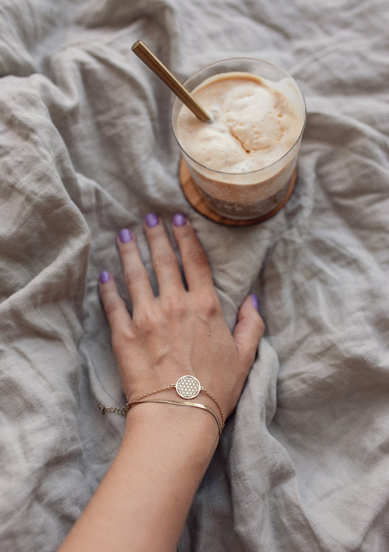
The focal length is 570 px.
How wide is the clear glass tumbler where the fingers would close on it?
About 3.0 inches
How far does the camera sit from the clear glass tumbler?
About 13.4 inches
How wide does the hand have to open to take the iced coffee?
About 3.0 inches
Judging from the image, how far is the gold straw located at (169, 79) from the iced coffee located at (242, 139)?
About 2.2 inches
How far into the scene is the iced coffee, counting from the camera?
About 13.6 inches
